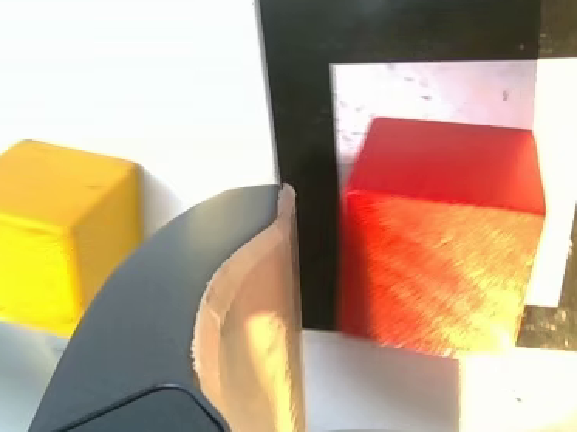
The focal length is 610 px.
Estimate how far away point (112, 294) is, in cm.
9.1
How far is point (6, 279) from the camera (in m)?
0.166
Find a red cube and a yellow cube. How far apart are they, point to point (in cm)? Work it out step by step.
Red cube: pixel (447, 240), depth ≈ 11.7 cm
Yellow cube: pixel (42, 229), depth ≈ 15.3 cm
Difference across the image ≈ 9.4 cm
Depth difference = 15.3 - 11.7 = 3.6 cm
Total distance = √(difference across the image² + depth difference²) = √(9.4² + 3.6²) = 10.1 cm
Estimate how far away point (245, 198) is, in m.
0.110
